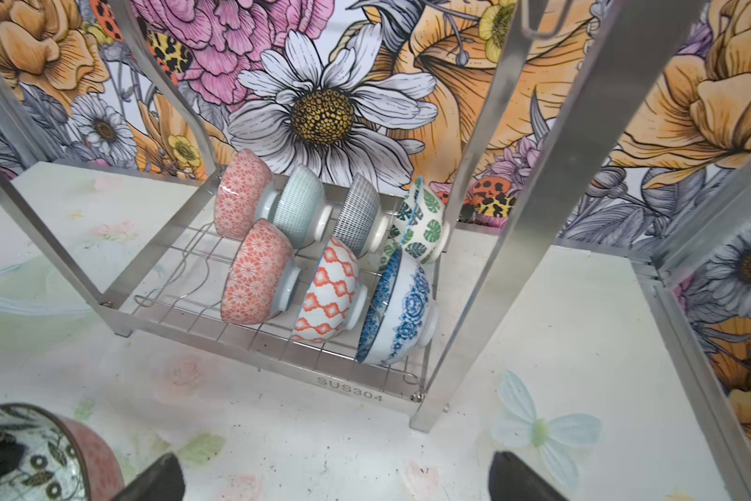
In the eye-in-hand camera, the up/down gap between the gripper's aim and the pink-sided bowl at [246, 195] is 1.0 cm up.
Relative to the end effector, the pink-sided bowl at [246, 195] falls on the left.
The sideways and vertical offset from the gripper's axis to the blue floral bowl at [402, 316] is 6.0 cm to the right and 5.3 cm down.
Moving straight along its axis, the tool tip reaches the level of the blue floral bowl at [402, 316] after 17.0 cm.
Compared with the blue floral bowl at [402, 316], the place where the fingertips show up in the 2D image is lower.
